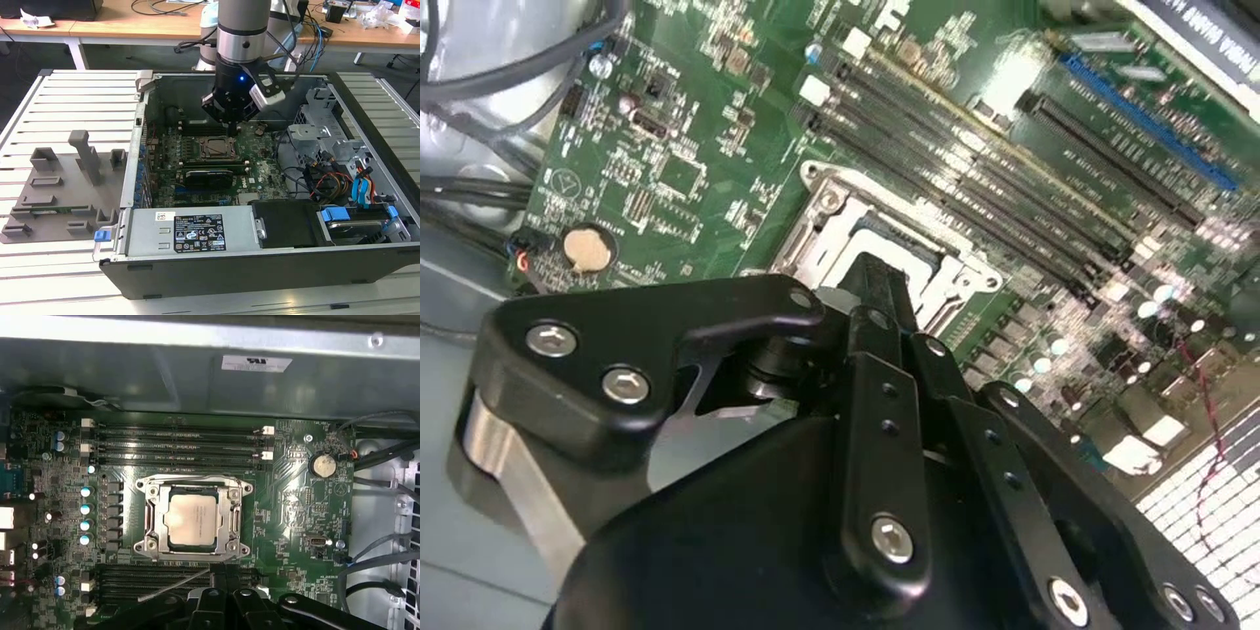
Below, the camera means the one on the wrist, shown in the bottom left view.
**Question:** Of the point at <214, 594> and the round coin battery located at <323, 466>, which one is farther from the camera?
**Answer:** It would be the round coin battery located at <323, 466>.

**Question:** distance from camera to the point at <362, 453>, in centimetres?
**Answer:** The camera is 25.0 centimetres from the point at <362, 453>.

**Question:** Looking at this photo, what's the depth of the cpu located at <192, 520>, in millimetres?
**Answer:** Depth: 225 millimetres.

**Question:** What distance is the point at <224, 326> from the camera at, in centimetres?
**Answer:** Maybe 7.9 centimetres.

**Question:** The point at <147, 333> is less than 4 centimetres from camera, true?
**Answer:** no

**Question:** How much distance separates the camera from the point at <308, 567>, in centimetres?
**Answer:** Maybe 23.8 centimetres.

